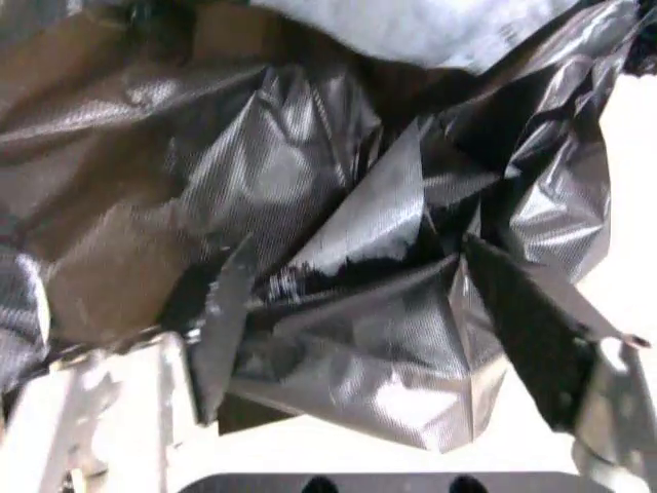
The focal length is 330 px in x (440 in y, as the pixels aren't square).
What's the distance from my viewpoint to pixel (623, 148)?
A. 249 mm
B. 131 mm
-> A. 249 mm
Need depth of pixel (613, 280) from the camera.
A. 493 mm
B. 252 mm
-> B. 252 mm
Let me know the depth of pixel (626, 237).
A. 488 mm
B. 251 mm
-> B. 251 mm
